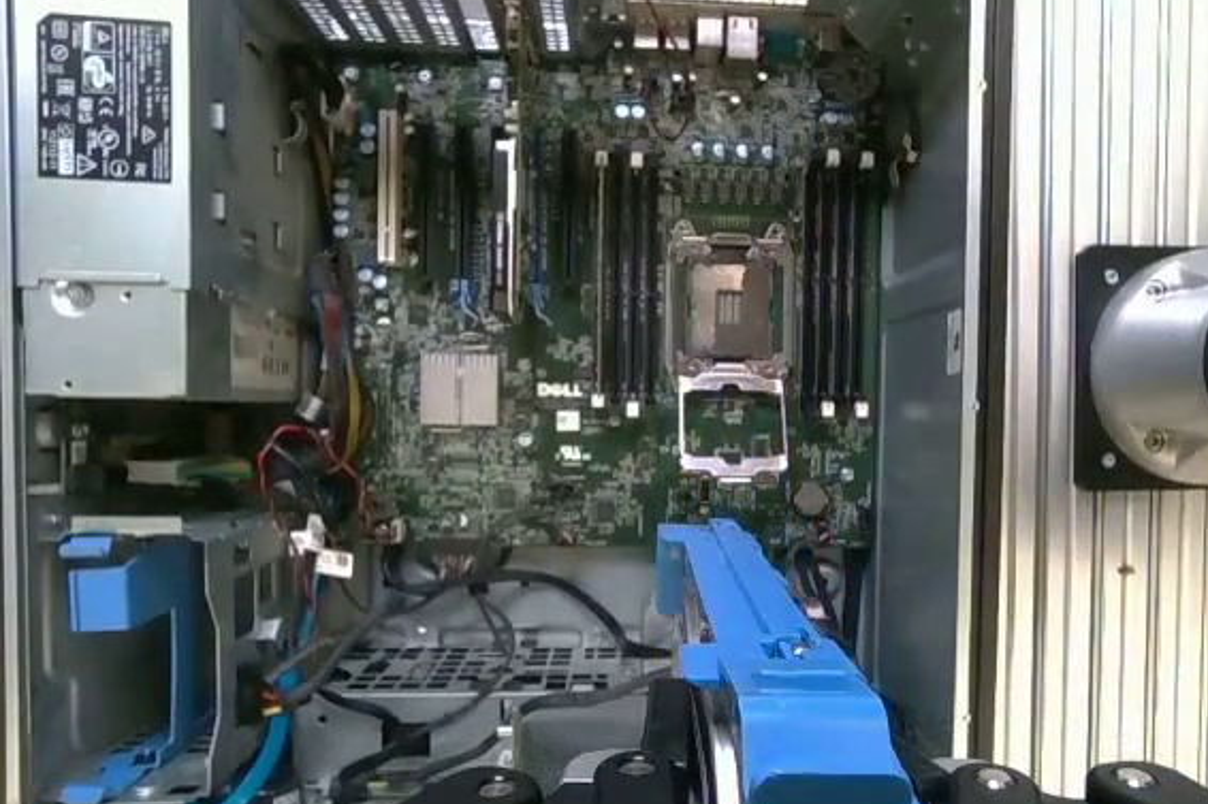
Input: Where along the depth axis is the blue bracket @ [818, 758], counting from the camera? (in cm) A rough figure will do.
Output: The camera is 11 centimetres from the blue bracket @ [818, 758].
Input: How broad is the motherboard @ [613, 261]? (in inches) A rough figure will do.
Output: About 12 inches, judging by the image.
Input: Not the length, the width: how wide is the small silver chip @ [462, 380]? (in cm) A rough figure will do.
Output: Somewhere near 4 centimetres.
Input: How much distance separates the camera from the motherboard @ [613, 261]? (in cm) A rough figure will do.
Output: Maybe 50 centimetres.
